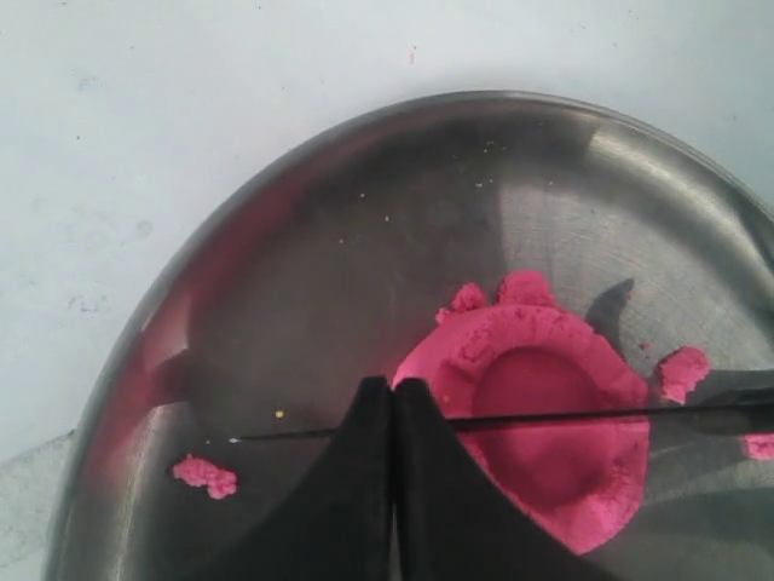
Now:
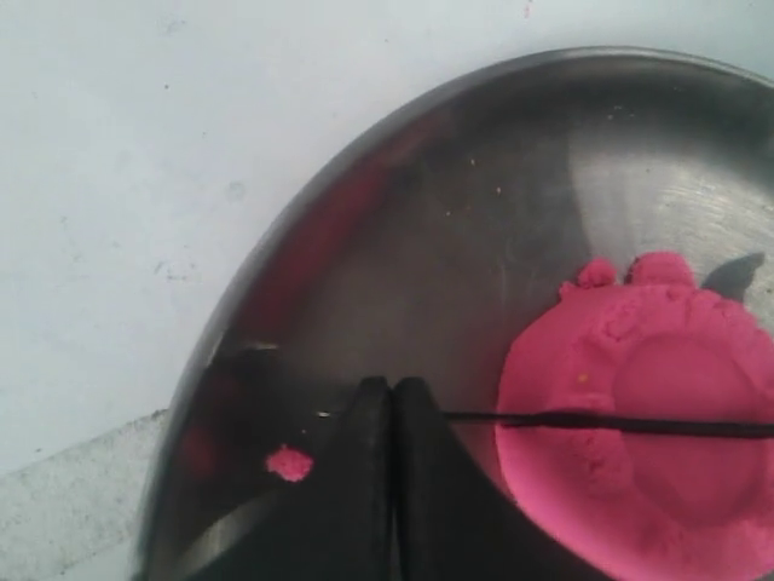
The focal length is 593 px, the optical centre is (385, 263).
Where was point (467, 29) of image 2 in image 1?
[358, 76]
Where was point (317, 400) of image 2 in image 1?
[219, 413]
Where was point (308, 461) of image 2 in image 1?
[212, 468]
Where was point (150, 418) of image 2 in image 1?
[66, 437]
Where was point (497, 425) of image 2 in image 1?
hidden
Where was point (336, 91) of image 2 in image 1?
[237, 135]
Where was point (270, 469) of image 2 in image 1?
[175, 476]
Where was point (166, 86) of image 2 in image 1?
[76, 137]
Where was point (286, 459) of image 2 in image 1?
[190, 467]
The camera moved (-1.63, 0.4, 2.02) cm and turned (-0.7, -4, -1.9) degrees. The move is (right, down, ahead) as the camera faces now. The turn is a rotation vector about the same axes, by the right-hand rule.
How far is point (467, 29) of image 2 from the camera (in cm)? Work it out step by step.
Match in image 1: (358, 76)
Lens distortion: small
Without the rotation = (358, 76) rotated by (0.7, 4, 1.9) degrees = (406, 68)
Disparity in x = 406 - 467 = -61 px
Pixels from centre = 406 - 385 = 21 px
Depth = (focal length * move right - pixels from centre * move ahead) / disparity = (593 * (-1.63) - 21 * 2.02) / (-61) = (-966.59 - 42.42) / (-61) = -1009.01 / (-61) = 16.5 cm
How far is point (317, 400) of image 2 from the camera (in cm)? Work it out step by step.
Match in image 1: (219, 413)
Lens distortion: small
Without the rotation = (219, 413) rotated by (0.7, 4, 1.9) degrees = (259, 398)
Disparity in x = 259 - 317 = -58 px
Pixels from centre = 259 - 385 = -126 px
Depth = (focal length * move right - pixels from centre * move ahead) / disparity = (593 * (-1.63) - (-126) * 2.02) / (-58) = (-966.59 - (-254.52)) / (-58) = -712.07 / (-58) = 12.3 cm
